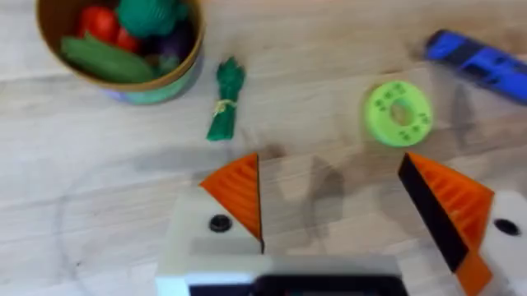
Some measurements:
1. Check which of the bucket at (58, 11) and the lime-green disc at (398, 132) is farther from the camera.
Looks like the lime-green disc.
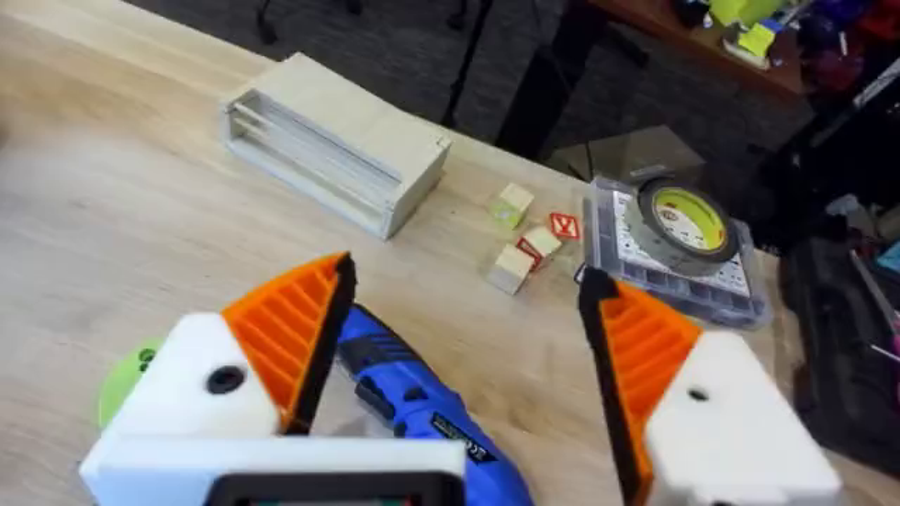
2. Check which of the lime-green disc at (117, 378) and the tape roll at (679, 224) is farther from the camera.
Looks like the tape roll.
